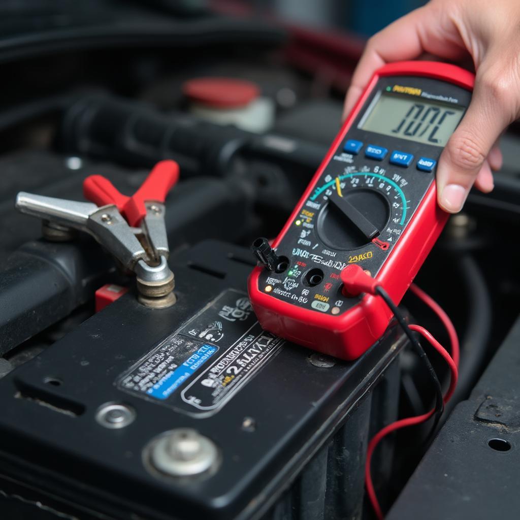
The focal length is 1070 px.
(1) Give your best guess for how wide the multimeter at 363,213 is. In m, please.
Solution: Roughly 0.078 metres
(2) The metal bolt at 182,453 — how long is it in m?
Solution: Roughly 0.034 metres
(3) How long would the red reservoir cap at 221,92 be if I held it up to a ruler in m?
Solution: Roughly 0.068 metres
